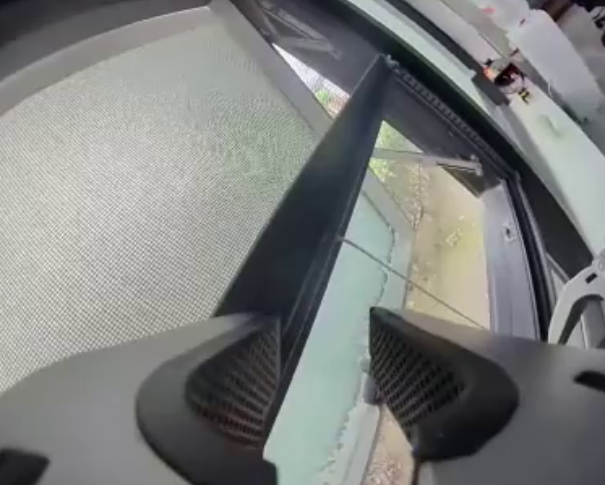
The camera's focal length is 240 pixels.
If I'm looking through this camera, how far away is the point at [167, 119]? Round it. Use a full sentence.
The camera is separated from the point at [167, 119] by 30 centimeters.

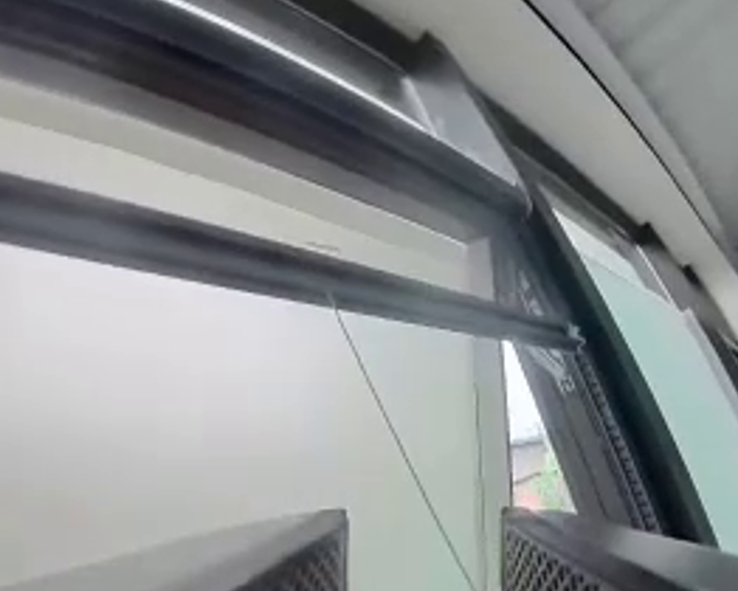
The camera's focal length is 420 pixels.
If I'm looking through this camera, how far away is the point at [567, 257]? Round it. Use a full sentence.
The camera is separated from the point at [567, 257] by 63 centimeters.

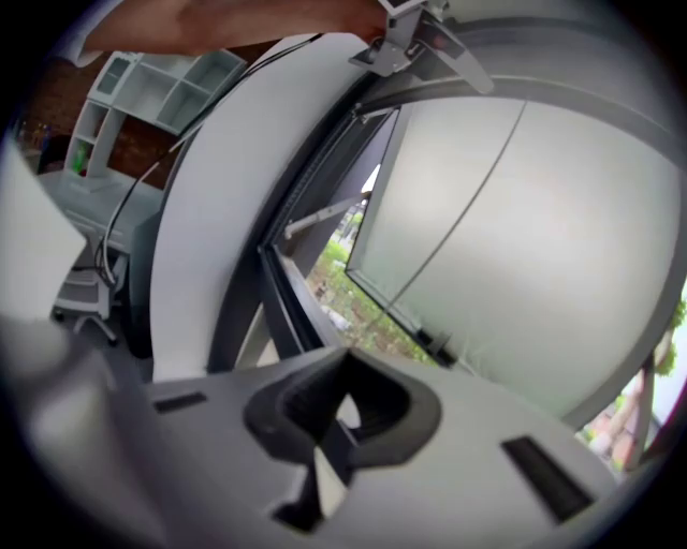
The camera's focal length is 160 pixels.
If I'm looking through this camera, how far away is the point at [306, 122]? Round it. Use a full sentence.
The camera is separated from the point at [306, 122] by 35 centimeters.

